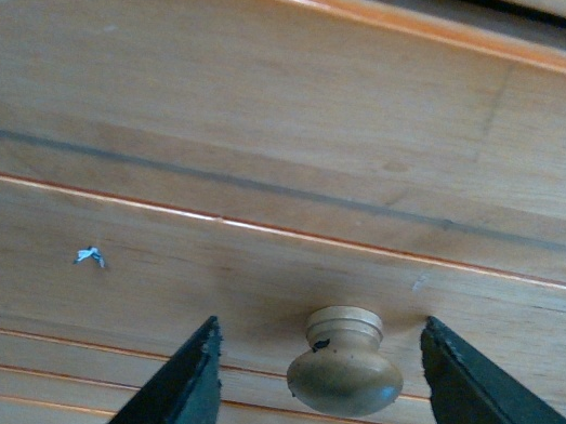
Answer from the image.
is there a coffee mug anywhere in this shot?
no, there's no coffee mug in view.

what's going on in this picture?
two black ribbed gripper fingers are on either side of a round wooden knob on the front of what looks like a wooden set of drawers, with a small blue mark to the left.

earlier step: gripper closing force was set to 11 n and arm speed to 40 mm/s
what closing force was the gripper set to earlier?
11 n

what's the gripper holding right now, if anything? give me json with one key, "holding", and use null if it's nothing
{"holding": null}

Would you say the surface at [481, 222] lies more than 0.05 m from where the camera is? Write 1 for yes and 0 for no.
1

